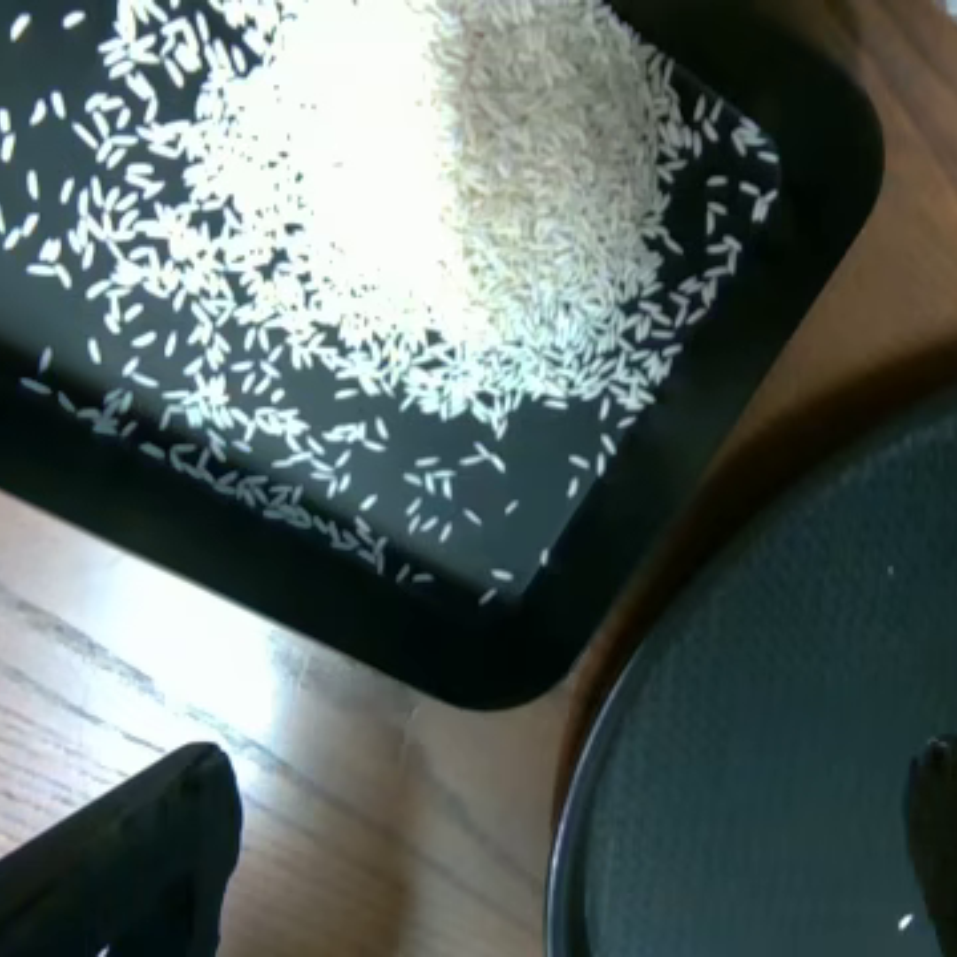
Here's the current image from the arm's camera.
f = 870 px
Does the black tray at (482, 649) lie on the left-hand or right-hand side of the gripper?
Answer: The black tray at (482, 649) is positioned to the gripper's left.
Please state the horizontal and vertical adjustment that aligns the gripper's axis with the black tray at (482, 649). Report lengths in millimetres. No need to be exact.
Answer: The sideways and vertical offset from the gripper's axis to the black tray at (482, 649) is 27 mm to the left and 85 mm down.
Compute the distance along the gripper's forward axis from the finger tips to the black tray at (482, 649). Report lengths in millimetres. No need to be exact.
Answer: In the pointing direction, the distance still to close between the jaws and the black tray at (482, 649) is 136 mm.
